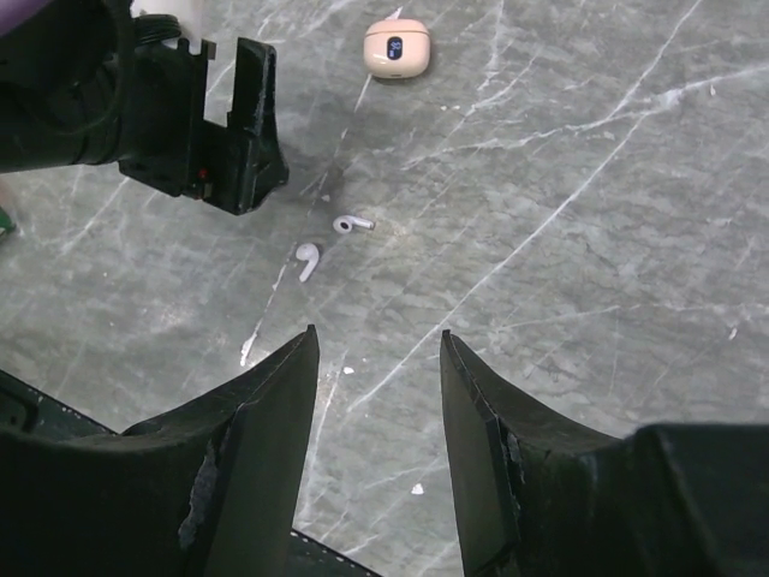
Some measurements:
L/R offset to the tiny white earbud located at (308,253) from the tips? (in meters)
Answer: My estimate is 0.065 meters left.
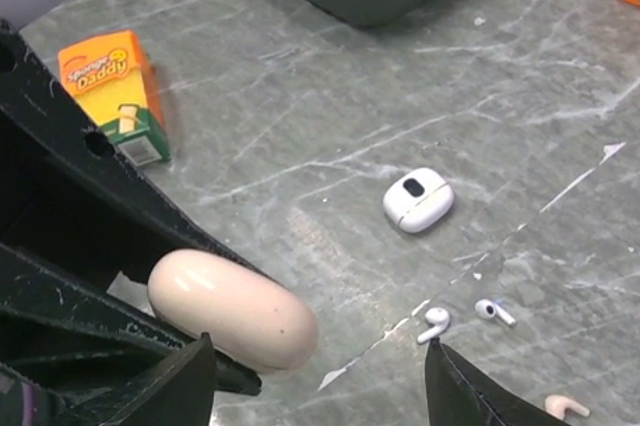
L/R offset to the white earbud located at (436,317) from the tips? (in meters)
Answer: My estimate is 0.079 meters right.
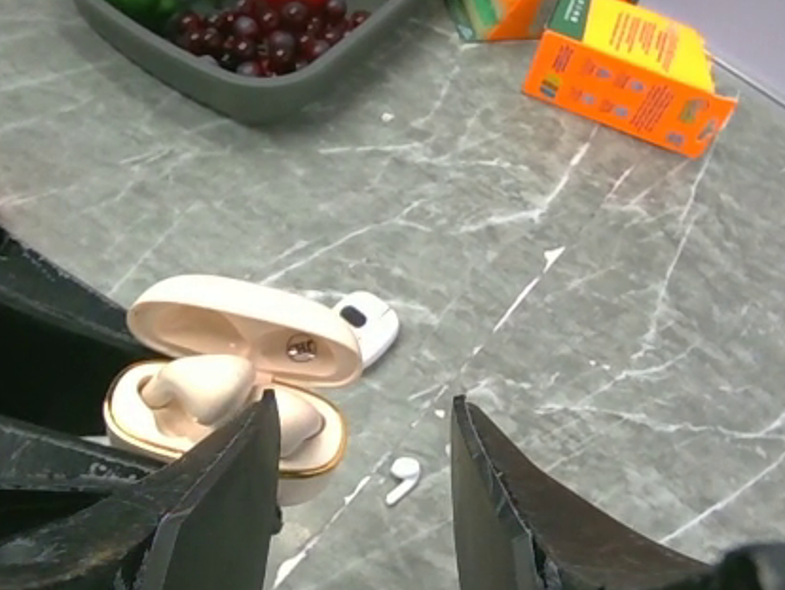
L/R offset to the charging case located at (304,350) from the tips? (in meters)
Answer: My estimate is 0.014 meters left.
